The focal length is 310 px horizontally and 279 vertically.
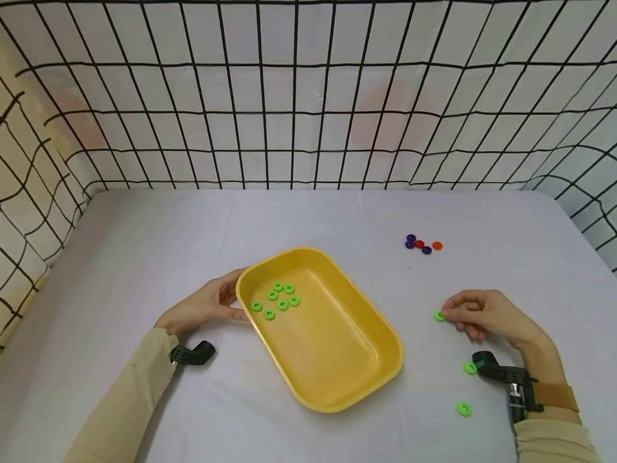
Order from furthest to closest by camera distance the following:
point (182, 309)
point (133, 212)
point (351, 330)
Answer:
1. point (133, 212)
2. point (351, 330)
3. point (182, 309)

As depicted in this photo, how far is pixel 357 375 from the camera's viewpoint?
43.8cm

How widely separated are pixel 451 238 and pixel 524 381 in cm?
28.1

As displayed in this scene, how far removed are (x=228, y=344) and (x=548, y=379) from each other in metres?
0.413

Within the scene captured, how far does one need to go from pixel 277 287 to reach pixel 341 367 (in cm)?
16.5

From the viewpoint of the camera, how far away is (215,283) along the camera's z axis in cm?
46.8

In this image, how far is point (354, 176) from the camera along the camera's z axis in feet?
2.194

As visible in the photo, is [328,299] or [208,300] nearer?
[208,300]

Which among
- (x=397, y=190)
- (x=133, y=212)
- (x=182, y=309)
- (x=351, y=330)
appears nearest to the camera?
(x=182, y=309)

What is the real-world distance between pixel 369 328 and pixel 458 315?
0.449ft

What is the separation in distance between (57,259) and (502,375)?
737mm

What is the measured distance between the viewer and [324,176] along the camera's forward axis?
667 millimetres

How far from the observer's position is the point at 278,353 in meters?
0.456

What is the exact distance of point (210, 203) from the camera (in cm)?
65.4

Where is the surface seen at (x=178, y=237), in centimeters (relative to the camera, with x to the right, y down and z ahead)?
(-25.9, 1.4, 59.6)

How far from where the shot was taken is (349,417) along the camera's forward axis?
1.340 feet

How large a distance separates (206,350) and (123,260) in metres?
0.265

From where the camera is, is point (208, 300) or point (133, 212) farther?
point (133, 212)

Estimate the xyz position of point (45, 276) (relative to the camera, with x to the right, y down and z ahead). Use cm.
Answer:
(-45.4, 8.7, 49.6)

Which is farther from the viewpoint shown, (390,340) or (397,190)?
(397,190)

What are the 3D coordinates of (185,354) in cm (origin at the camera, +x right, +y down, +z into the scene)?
(-16.8, 18.7, 40.8)

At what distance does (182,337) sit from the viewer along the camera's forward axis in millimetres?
448

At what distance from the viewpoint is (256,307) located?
495 millimetres
